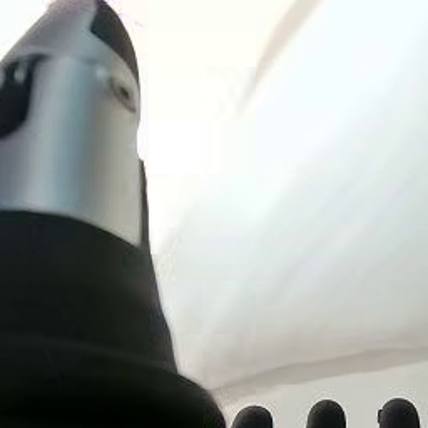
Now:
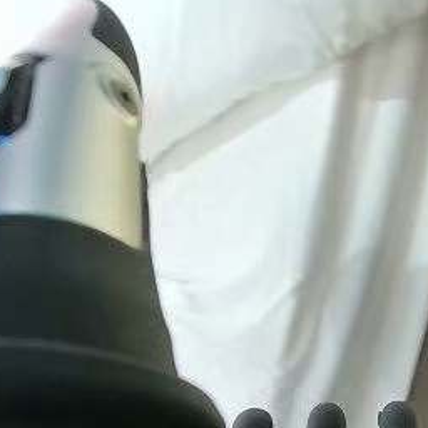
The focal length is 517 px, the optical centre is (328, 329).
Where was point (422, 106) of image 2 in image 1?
out of view
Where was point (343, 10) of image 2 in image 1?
out of view
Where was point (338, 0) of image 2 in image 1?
out of view
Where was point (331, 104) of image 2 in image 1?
out of view
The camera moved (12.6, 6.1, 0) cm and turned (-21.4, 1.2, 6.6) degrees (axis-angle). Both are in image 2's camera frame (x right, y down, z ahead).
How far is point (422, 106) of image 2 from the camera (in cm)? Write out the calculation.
Same point in image 1: out of view, so can't triangulate
Estimated depth ~ 49.6 cm
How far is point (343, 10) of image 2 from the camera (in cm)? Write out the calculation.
Same point in image 1: out of view, so can't triangulate
Estimated depth ~ 42.6 cm
